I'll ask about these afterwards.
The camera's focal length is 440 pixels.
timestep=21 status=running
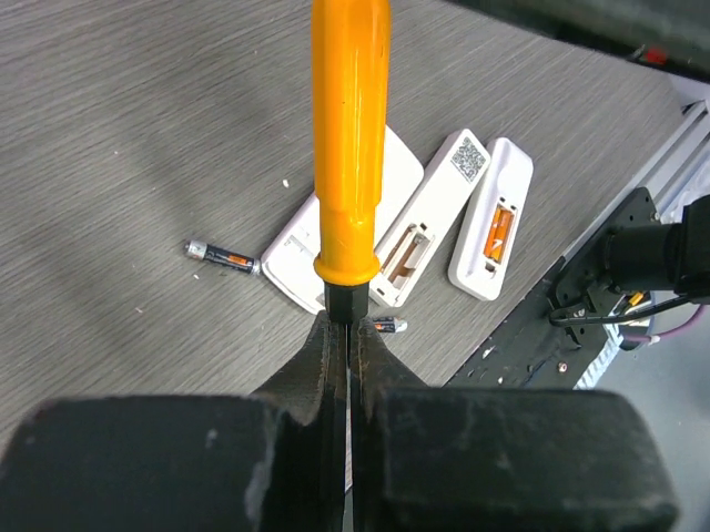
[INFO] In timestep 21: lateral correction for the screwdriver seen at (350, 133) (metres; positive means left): -0.002
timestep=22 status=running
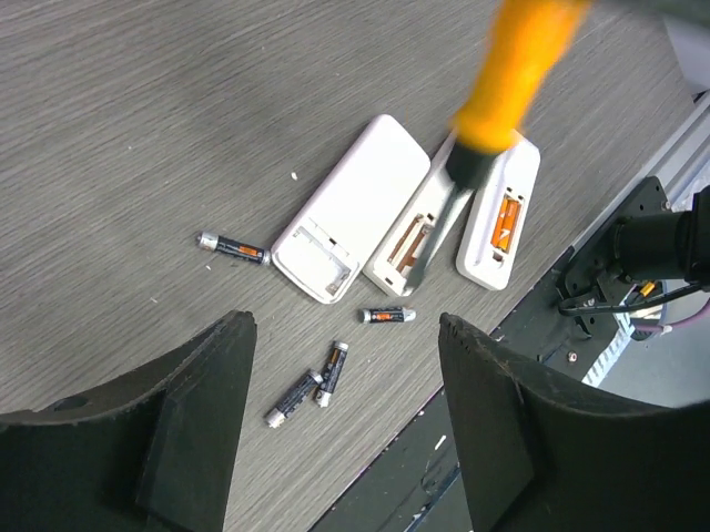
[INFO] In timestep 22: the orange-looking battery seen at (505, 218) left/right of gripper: right
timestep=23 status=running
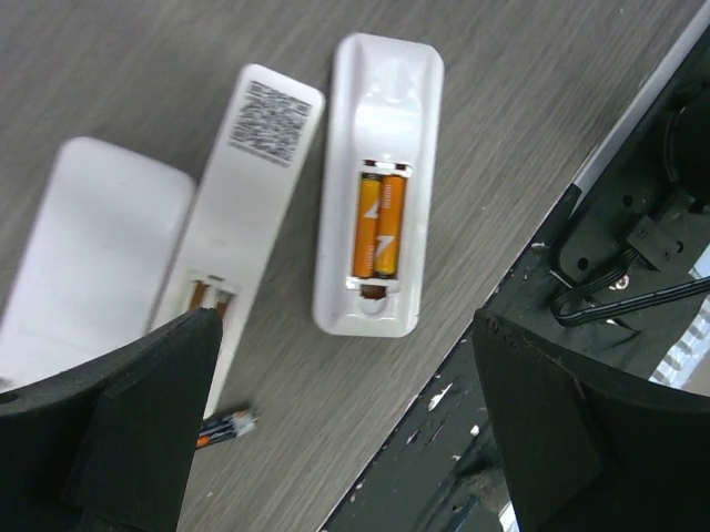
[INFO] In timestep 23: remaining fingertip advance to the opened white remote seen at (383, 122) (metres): 0.084
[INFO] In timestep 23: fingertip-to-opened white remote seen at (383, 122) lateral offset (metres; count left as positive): -0.016
